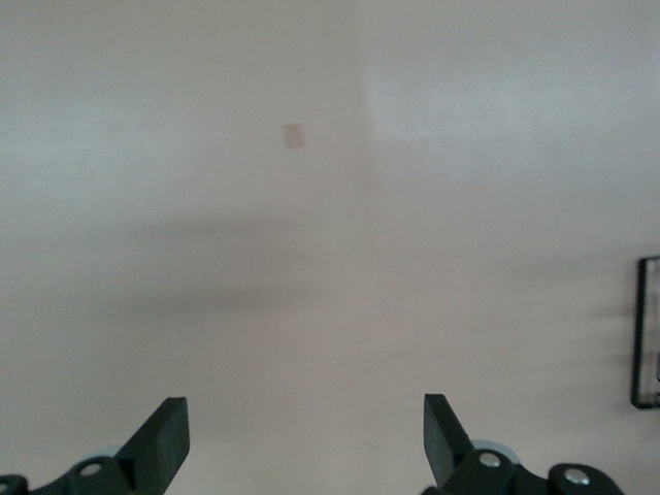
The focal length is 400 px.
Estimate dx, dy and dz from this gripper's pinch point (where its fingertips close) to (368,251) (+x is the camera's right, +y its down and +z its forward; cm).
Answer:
(5.8, -6.3, 37.3)

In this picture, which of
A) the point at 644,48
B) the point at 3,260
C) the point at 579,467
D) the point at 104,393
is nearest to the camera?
the point at 579,467

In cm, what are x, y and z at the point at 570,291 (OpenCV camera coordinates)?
(32.6, 5.4, 54.4)

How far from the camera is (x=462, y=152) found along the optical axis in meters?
0.507

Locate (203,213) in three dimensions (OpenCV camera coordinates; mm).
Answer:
(-172, -50, 530)

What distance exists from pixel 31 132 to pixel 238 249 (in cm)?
30.3

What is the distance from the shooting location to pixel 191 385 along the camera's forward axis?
58.7cm

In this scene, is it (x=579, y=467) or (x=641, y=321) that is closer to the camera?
(x=579, y=467)

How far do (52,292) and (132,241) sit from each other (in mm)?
144

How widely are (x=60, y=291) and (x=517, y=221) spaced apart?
2.084 feet

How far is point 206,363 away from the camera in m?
0.579

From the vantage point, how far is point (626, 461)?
0.601 metres

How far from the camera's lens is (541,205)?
1.704 feet

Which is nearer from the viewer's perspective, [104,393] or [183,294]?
[183,294]

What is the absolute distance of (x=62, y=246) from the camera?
544 millimetres

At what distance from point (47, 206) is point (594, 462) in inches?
34.30

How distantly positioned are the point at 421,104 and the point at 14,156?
1.734 ft

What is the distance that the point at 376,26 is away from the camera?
47.5cm

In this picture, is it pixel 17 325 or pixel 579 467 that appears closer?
pixel 579 467

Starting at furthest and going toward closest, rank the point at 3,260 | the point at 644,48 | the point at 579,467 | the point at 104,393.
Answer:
the point at 104,393, the point at 3,260, the point at 644,48, the point at 579,467

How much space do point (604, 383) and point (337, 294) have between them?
1.343ft

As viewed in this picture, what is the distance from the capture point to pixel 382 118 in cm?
49.9

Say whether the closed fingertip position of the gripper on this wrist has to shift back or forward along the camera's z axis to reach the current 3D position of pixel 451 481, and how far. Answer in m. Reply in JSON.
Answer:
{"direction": "back", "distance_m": 0.068}

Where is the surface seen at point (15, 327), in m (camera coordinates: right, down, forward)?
(-0.458, 0.109, 0.572)

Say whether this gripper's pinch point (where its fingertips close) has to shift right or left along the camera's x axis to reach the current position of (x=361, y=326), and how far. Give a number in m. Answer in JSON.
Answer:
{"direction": "right", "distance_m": 0.050}

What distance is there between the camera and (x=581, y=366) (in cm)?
56.8

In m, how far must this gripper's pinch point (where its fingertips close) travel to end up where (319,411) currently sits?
0.463
